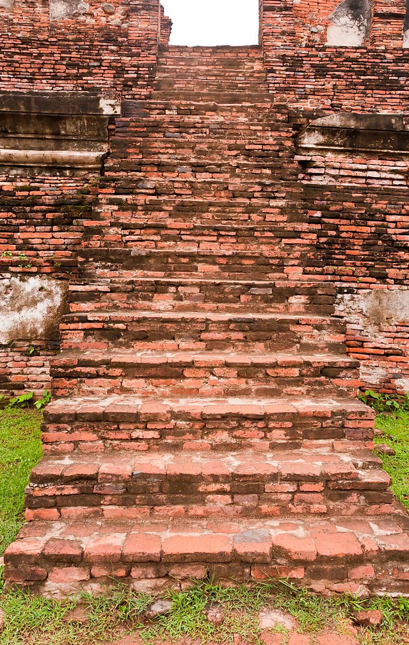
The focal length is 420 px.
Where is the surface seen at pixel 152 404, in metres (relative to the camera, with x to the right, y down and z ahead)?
(-0.35, 0.55, 2.84)

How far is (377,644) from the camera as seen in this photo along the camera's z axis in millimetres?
1891

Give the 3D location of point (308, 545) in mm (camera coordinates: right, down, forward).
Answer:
(538, 1151, 2183)

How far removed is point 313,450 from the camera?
274 cm

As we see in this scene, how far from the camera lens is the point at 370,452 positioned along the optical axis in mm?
2774

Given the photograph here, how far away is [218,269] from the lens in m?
3.83

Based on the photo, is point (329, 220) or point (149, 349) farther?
point (329, 220)

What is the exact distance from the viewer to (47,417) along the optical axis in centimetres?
269

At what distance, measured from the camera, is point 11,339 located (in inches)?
173

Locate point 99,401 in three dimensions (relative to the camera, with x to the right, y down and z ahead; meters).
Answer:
(-0.71, 0.54, 2.88)

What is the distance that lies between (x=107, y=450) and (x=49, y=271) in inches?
94.2

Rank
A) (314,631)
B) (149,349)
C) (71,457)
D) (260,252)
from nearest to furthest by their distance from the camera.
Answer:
(314,631) → (71,457) → (149,349) → (260,252)

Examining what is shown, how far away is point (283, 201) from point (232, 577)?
3.37 meters

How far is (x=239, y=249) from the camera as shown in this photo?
396cm

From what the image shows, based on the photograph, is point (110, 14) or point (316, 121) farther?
point (110, 14)

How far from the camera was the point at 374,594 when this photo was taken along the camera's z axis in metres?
2.14

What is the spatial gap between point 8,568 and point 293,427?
5.79 ft

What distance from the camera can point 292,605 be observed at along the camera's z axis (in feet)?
6.77

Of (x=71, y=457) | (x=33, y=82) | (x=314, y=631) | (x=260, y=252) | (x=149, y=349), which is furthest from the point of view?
(x=33, y=82)

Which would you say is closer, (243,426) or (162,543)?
(162,543)

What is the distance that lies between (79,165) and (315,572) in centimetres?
421

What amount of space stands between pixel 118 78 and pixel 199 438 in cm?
549

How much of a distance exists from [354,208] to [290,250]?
109 cm
